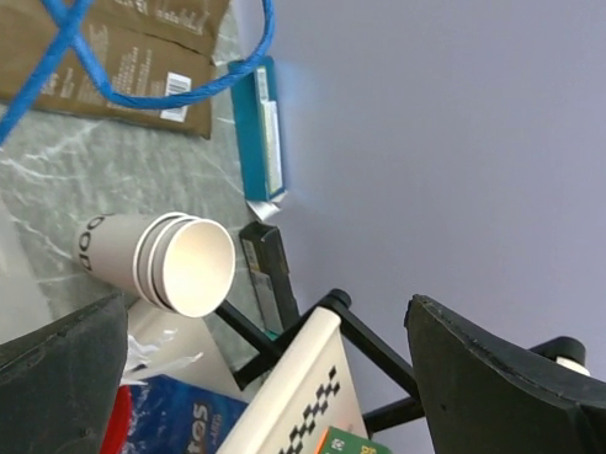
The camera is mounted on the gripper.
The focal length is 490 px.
Operator: For point (372, 289) and point (201, 286), whose distance to the camera is larger? Tell me briefly.
Robot: Point (372, 289) is more distant.
Operator: Point (450, 396) vs point (186, 11), which is nearer the lens? Tell me briefly.
Robot: point (450, 396)
Operator: Point (585, 150) is less than 1100 mm from camera, true?
Robot: Yes.
Operator: Measure the straight-line distance from point (573, 201) to point (201, 286). Tell me briefly.
Robot: About 395 mm apart.
Operator: What's farther from the viewpoint: point (312, 101) or point (573, 201)? Tell me briefly.
Robot: Point (312, 101) is further away.
